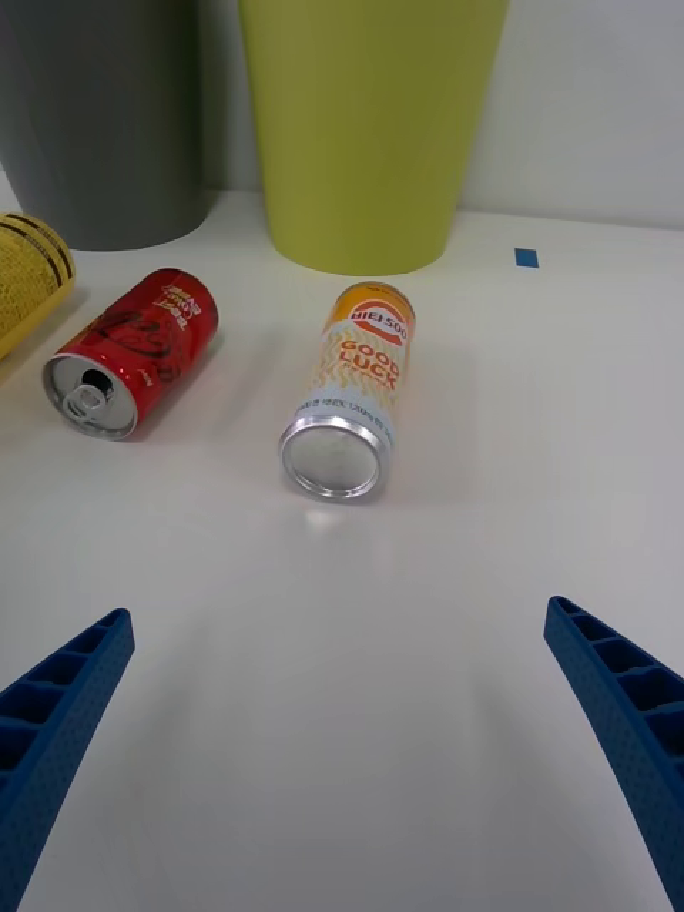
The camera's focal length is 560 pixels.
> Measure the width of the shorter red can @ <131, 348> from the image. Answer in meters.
about 0.053 m
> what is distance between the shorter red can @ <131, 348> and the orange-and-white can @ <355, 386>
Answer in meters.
about 0.117 m
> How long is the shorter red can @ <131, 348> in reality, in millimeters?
about 111 mm
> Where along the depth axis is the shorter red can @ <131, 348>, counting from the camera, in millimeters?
about 280 mm
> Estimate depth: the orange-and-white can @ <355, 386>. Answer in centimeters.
about 25.6 cm
